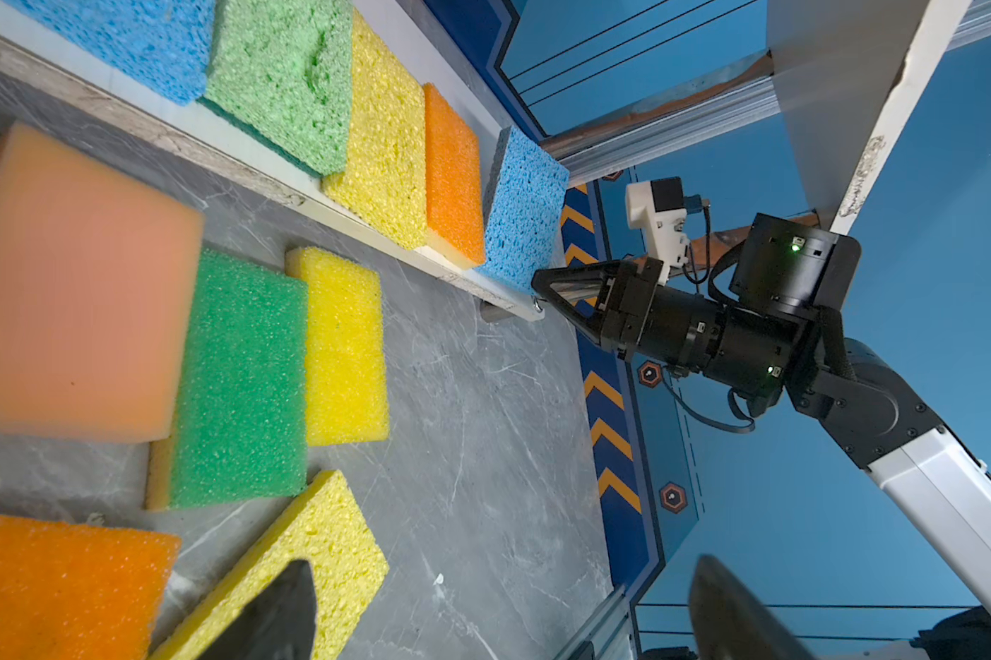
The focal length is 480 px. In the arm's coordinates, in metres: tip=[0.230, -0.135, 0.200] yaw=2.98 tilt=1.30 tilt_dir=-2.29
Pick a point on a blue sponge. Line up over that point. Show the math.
Blue sponge: pixel (530, 178)
Spot straight below the gripper: (53, 593)
Gap right in the image ≈ 0.217 m
Gap up in the image ≈ 0.317 m
Image right, in the arm's axes = (cos(yaw), sin(yaw)) = (cos(2.98), sin(2.98)) = (-0.987, 0.161)
Image up, in the arm's axes = (-sin(yaw), cos(yaw)) = (-0.161, -0.987)
Move = gap right × image right + gap up × image up = 0.217 × (-0.987, 0.161) + 0.317 × (-0.161, -0.987) = (-0.265, -0.278) m
New position = tip + move = (0.230, -0.135) + (-0.265, -0.278) = (-0.035, -0.413) m
Distance to move = √((-0.265)² + (-0.278)²) = 0.384 m
Lined up before the move (within 0.02 m)? 0.384 ≥ 0.02, so no
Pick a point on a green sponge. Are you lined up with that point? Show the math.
Green sponge: pixel (233, 452)
Spot straight below the gripper: (53, 593)
Gap right in the image ≈ 0.052 m
Gap up in the image ≈ 0.056 m
Image right, in the arm's axes = (cos(yaw), sin(yaw)) = (cos(2.98), sin(2.98)) = (-0.987, 0.161)
Image up, in the arm's axes = (-sin(yaw), cos(yaw)) = (-0.161, -0.987)
Move = gap right × image right + gap up × image up = 0.052 × (-0.987, 0.161) + 0.056 × (-0.161, -0.987) = (-0.060, -0.047) m
New position = tip + move = (0.230, -0.135) + (-0.060, -0.047) = (0.170, -0.182) m
Distance to move = √((-0.060)² + (-0.047)²) = 0.076 m
Lined up (within 0.02 m)? 0.076 ≥ 0.02, so no
